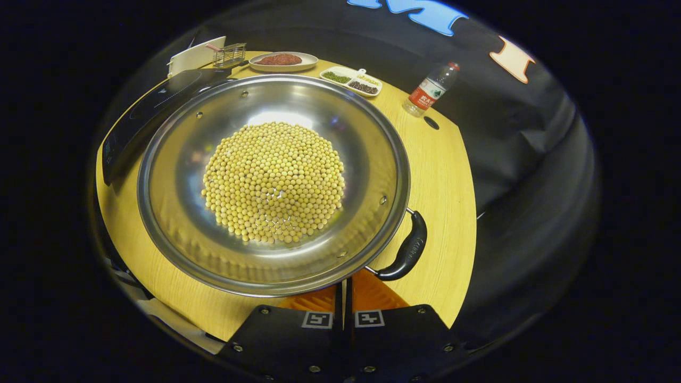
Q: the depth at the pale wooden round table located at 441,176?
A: roughly 11.8 inches
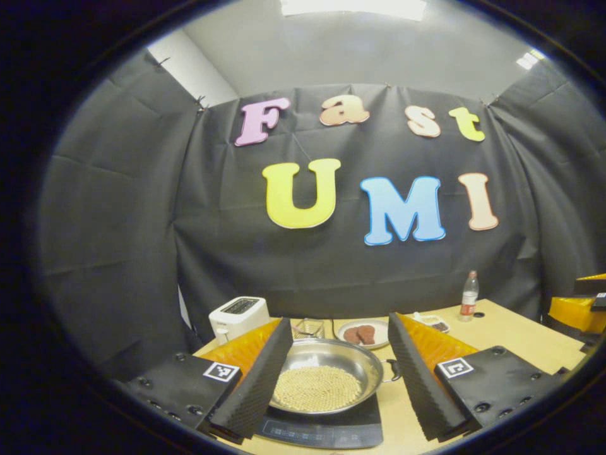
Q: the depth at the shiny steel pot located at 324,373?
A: roughly 14.0 inches
